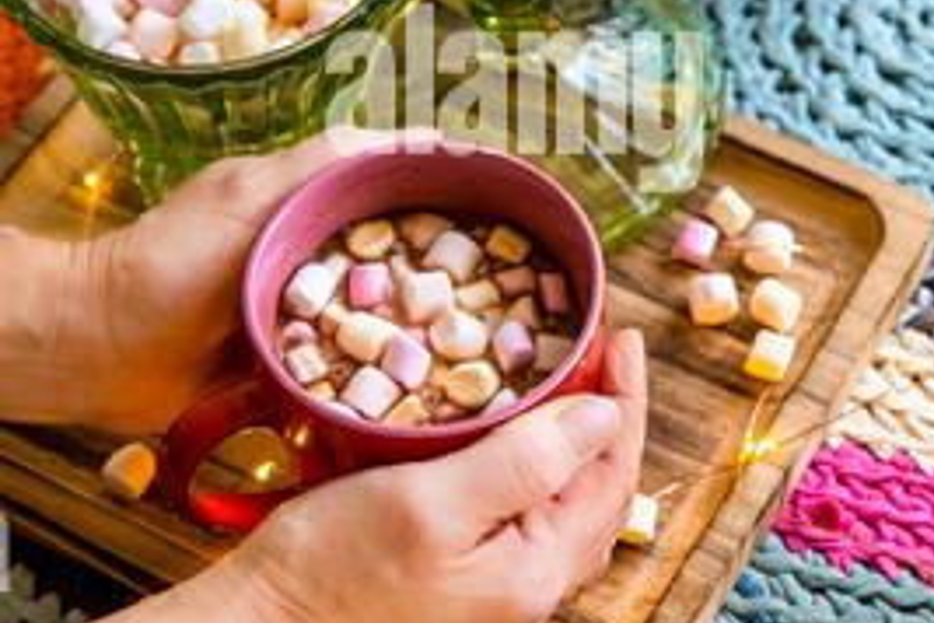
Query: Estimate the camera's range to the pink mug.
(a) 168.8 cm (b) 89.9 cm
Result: (b) 89.9 cm
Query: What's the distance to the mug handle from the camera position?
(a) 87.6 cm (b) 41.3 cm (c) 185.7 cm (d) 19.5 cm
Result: (a) 87.6 cm
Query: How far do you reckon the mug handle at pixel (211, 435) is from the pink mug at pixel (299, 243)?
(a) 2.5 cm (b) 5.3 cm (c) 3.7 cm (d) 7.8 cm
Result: (b) 5.3 cm
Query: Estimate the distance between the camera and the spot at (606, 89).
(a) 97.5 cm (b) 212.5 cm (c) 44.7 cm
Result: (a) 97.5 cm
